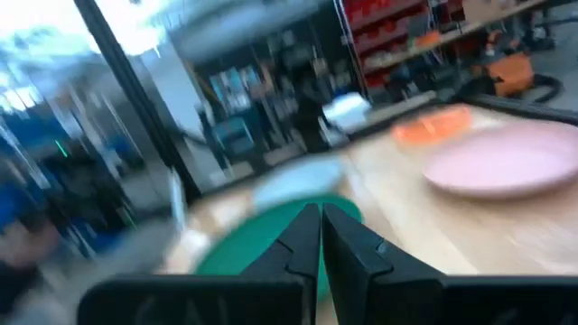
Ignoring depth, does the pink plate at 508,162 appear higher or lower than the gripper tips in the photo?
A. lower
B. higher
B
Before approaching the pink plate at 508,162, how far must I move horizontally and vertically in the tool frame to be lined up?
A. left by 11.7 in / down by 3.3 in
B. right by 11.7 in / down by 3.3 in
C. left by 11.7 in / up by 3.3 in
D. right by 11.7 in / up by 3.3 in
B
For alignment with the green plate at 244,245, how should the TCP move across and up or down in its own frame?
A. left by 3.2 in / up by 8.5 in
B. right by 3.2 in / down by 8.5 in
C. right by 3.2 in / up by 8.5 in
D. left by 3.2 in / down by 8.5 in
D
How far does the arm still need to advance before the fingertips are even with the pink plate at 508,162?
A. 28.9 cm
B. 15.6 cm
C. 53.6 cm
A
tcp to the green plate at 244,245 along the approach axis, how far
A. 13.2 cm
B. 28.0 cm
B
